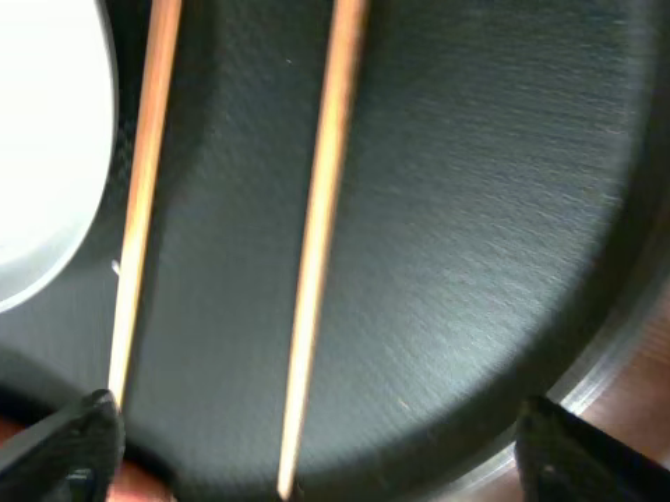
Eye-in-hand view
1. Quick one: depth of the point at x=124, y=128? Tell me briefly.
Estimated at 14.7 centimetres.
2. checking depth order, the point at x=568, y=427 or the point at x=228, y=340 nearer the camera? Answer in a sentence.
The point at x=568, y=427 is nearer.
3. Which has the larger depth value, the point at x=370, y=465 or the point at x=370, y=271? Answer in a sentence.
I think the point at x=370, y=465.
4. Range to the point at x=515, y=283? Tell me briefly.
Estimated at 16.2 centimetres.
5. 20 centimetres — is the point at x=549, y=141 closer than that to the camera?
yes
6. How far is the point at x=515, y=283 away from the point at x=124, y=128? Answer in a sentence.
I get 14.4 centimetres.
